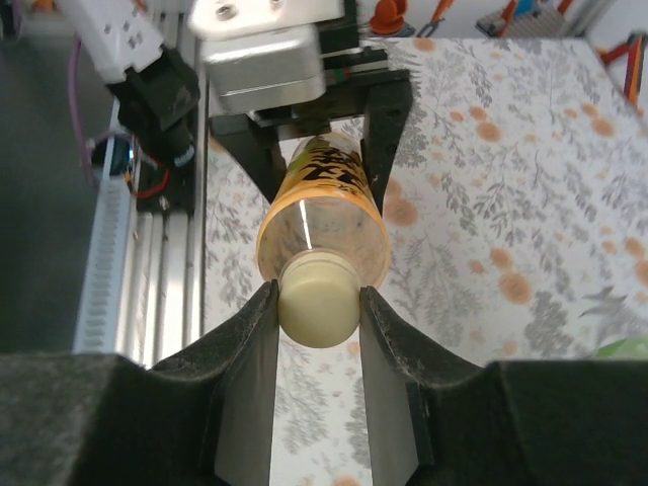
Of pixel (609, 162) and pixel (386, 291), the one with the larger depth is pixel (609, 162).
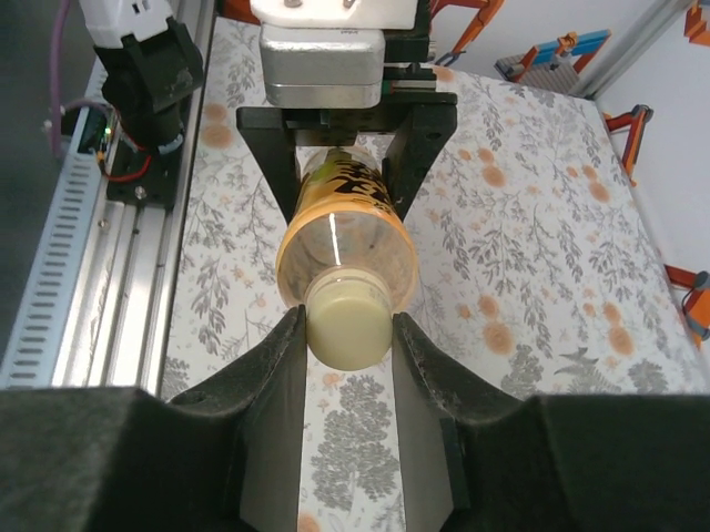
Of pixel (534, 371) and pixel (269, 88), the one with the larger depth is pixel (534, 371).
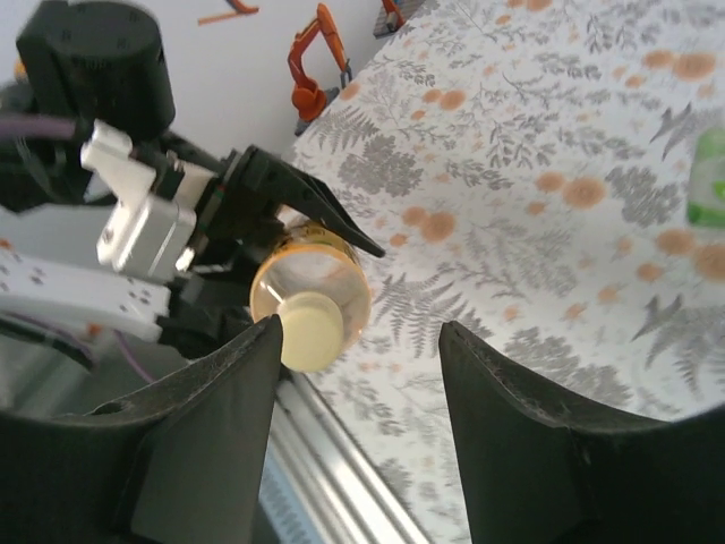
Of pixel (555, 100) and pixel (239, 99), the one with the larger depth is pixel (239, 99).
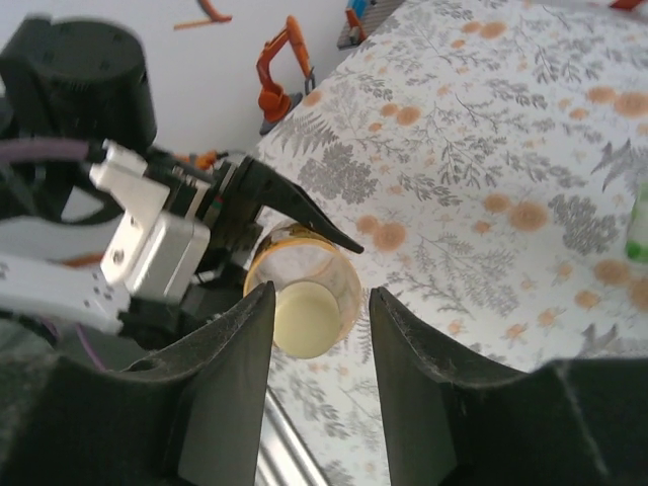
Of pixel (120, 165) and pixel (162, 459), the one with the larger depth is pixel (120, 165).
